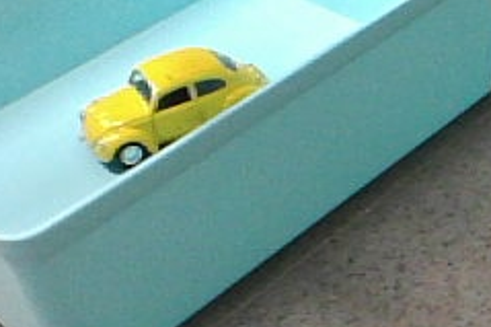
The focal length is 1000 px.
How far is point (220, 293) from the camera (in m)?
0.480
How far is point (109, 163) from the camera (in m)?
0.552
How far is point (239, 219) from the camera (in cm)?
46.1
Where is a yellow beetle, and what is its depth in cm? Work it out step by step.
Pixel: (179, 89)
Edge pixels: (90, 145), (228, 58)
Apparent size = √((228 − 90)² + (145 − 58)²) = 163 px
Actual size ≈ 8.9 cm
Depth = focal length × actual size / apparent size = 1000 × 8.9 / 163 = 54.6 cm
